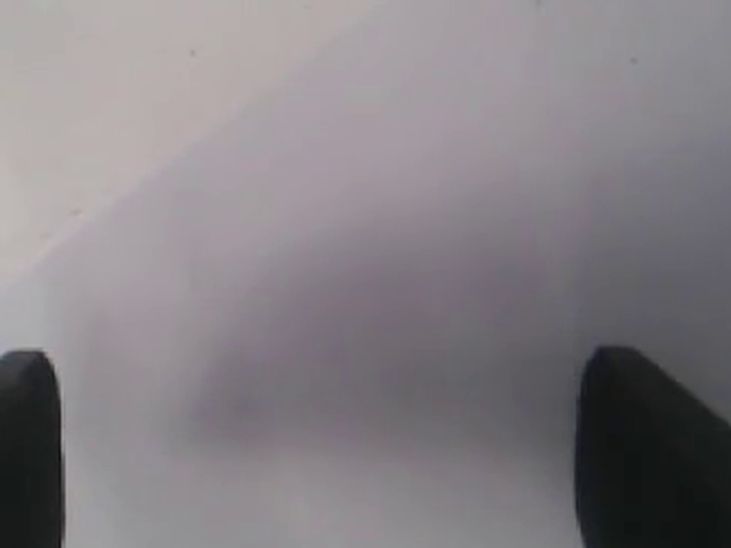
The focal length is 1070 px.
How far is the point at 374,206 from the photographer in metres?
0.131

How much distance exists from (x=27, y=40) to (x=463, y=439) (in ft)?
0.241

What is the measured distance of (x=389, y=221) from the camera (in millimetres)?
131

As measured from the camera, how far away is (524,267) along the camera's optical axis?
130 millimetres

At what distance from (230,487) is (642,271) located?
0.186ft

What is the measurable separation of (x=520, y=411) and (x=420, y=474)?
0.047 feet

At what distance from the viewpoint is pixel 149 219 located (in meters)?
0.133

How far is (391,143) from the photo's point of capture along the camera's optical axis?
0.130 m

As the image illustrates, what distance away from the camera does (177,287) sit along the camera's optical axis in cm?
13.4

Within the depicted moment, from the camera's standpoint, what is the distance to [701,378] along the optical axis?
0.130m

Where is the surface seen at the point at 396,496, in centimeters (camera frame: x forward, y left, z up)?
(13.4, -0.4, -2.6)

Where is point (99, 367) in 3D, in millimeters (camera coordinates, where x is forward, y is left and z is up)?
(136, 33, -12)

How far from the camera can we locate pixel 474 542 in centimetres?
13.4

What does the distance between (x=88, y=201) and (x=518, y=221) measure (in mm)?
53

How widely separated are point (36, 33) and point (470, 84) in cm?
5.5

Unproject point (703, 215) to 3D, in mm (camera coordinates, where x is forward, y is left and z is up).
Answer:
(128, -39, 7)

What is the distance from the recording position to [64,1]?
0.132 meters
